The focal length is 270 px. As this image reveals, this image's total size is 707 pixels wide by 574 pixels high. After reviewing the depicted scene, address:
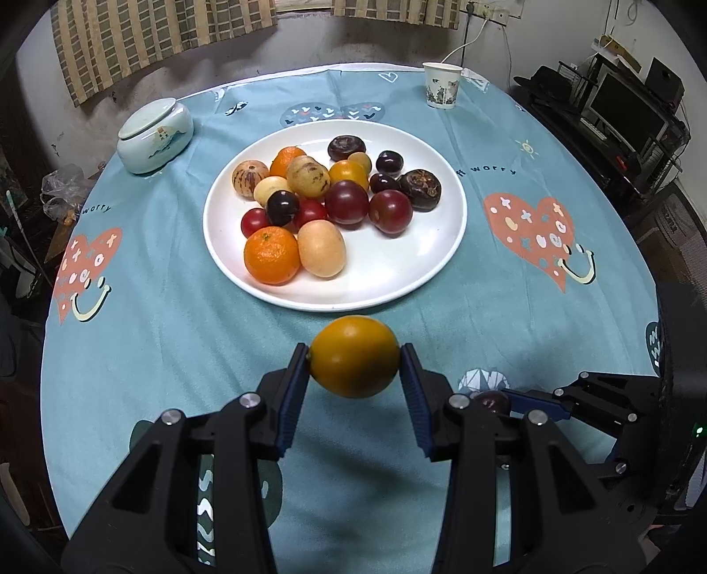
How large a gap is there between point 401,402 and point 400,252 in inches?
5.00

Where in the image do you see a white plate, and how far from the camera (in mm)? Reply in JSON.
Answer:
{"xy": [446, 247], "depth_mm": 215}

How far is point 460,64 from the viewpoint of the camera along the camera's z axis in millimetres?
830

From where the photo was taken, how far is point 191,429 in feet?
0.214

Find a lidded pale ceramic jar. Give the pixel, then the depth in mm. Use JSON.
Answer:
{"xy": [154, 134], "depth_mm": 264}

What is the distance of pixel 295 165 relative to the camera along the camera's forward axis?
216 millimetres

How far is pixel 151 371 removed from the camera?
0.178 metres

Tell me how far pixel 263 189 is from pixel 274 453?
0.221 meters

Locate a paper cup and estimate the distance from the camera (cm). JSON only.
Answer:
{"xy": [442, 84], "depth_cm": 35.8}

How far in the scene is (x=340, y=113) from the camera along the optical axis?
14.62 inches

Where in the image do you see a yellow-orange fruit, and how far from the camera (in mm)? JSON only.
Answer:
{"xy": [354, 355], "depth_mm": 106}

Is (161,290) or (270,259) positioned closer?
(270,259)

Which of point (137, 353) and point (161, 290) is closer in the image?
point (137, 353)

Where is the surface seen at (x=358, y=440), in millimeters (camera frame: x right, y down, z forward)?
(3, 113, 168)

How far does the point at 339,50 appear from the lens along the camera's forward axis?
0.762 metres

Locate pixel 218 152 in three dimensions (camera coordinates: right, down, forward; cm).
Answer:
(-19.1, -18.1, 31.9)

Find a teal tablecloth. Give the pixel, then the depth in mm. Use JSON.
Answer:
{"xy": [530, 309], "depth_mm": 222}

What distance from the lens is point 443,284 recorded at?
0.230 metres

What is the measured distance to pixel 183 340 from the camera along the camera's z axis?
0.638 ft

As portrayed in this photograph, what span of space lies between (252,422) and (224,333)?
0.500 ft

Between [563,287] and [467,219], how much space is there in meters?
0.136

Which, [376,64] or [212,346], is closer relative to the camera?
[212,346]
